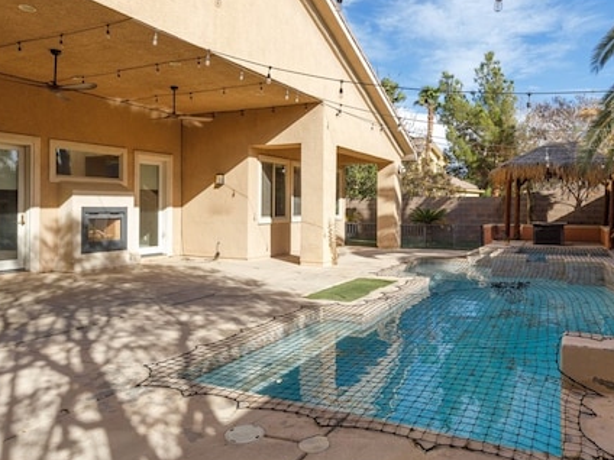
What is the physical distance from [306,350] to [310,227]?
591 centimetres

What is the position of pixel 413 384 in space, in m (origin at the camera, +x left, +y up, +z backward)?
(-1.01, -1.45, -4.71)

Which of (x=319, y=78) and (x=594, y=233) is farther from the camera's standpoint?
(x=594, y=233)

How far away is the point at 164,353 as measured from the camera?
5.17 meters

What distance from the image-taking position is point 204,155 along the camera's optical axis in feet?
41.8

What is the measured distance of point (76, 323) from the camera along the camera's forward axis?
20.6 ft

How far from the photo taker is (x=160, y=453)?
10.4 ft

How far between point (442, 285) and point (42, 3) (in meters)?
7.94

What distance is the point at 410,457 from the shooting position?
3010 millimetres

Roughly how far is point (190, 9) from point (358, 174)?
56.0ft

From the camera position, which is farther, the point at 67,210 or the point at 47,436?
the point at 67,210

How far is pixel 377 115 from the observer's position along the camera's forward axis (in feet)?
47.5

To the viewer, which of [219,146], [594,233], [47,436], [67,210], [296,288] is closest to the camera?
[47,436]

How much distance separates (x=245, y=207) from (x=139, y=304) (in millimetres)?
5110

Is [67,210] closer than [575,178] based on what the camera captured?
Yes

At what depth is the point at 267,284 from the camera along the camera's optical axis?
9.16m

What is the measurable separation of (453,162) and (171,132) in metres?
19.6

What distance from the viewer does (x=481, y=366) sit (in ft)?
17.0

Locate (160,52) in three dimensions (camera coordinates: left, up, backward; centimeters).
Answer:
(225, 274, -787)

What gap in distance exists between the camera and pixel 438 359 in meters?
5.43

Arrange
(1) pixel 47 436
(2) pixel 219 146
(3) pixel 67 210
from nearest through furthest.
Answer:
(1) pixel 47 436 → (3) pixel 67 210 → (2) pixel 219 146

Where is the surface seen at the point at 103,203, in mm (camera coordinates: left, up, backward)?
(4247, 581, -10988)

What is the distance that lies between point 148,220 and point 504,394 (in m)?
9.98
